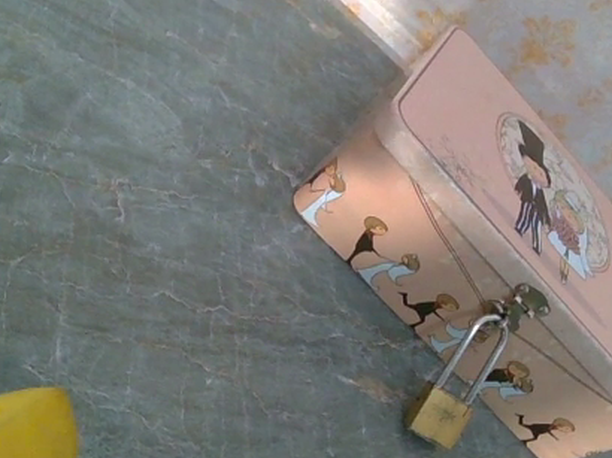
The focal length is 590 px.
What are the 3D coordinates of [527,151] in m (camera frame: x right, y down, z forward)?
(0.142, -0.050, 0.365)

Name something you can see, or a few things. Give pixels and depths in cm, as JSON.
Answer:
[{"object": "small brass padlock", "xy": [442, 413], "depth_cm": 29.7}, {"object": "pink tin", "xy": [538, 197], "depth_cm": 34.0}]

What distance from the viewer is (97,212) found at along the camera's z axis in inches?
9.96

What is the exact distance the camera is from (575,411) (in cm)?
32.5

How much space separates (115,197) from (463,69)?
226 millimetres

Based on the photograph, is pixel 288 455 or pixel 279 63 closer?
pixel 288 455

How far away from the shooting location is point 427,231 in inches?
11.82

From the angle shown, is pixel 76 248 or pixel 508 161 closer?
pixel 76 248

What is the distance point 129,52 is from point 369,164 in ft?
0.45

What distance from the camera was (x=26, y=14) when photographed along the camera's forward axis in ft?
0.92

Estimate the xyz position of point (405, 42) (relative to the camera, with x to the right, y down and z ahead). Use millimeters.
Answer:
(91, -172, 527)

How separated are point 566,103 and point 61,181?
1.511 ft

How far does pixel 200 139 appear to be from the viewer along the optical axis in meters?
0.31

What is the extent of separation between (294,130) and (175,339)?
0.549ft

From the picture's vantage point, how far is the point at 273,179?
33.3 cm

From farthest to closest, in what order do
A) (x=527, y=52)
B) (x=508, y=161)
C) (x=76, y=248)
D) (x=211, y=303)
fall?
(x=527, y=52)
(x=508, y=161)
(x=211, y=303)
(x=76, y=248)

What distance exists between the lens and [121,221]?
0.26m

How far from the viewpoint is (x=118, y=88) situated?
11.54 inches
